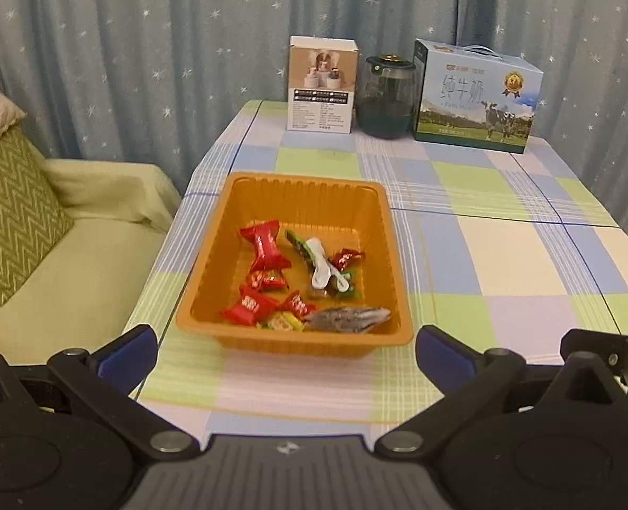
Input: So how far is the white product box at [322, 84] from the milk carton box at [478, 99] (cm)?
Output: Around 32.9 cm, point to point.
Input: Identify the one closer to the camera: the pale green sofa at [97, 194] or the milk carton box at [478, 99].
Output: I'd say the milk carton box.
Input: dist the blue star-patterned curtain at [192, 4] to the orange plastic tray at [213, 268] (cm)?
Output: I'd say 77.8 cm.
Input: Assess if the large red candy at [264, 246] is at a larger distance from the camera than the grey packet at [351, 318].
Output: yes
